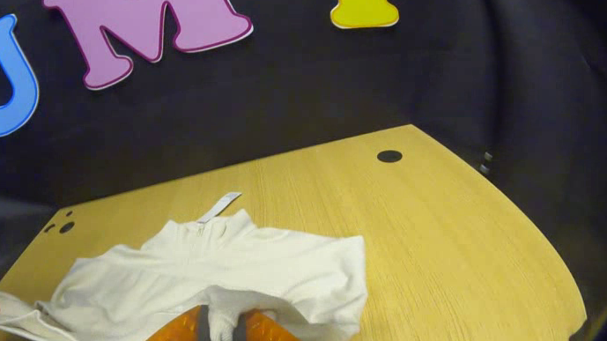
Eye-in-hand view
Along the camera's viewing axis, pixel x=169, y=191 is 63 centimetres out.
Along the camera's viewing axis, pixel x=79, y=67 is 39 centimetres out.
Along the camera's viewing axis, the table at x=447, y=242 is 38 centimetres out.
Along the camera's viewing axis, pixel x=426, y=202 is 47 centimetres out.
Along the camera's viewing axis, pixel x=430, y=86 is 70 centimetres out.
